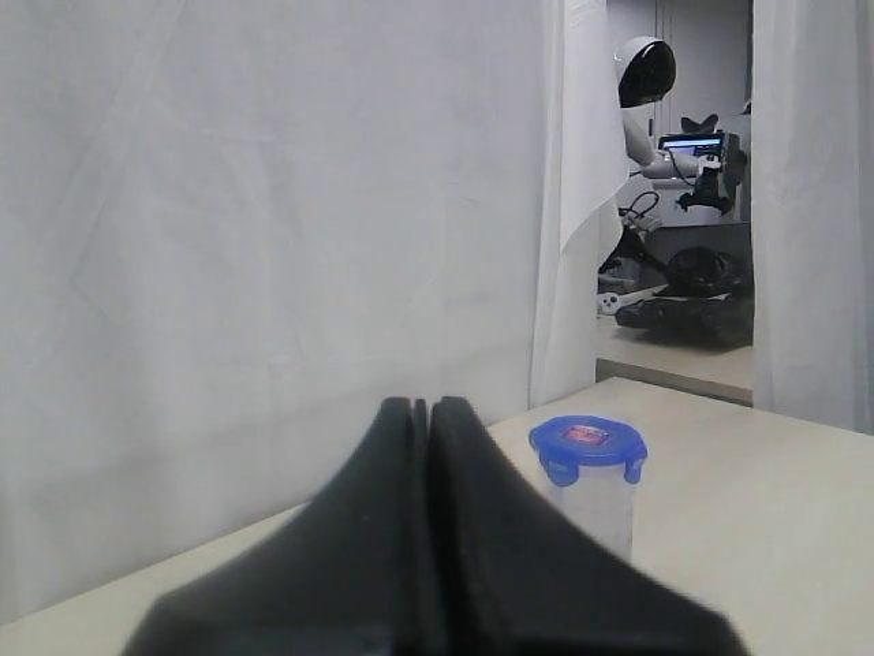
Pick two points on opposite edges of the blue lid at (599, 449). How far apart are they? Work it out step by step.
Actual size ≈ 8.2 cm
Edge pixels: (537, 452), (645, 447)
Size in the image = √((645 − 537)² + (452 − 447)²) = 108 px
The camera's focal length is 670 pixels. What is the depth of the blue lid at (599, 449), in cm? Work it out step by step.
Depth = focal length × actual size ÷ size in the image = 670 × 8.2 ÷ 108 = 50.9 cm
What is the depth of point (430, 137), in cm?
86.0
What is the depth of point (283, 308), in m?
0.771
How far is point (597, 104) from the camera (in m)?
0.980
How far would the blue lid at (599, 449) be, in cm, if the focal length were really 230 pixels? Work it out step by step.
Depth = focal length × actual size ÷ size in the image = 230 × 8.2 ÷ 108 = 17.5 cm
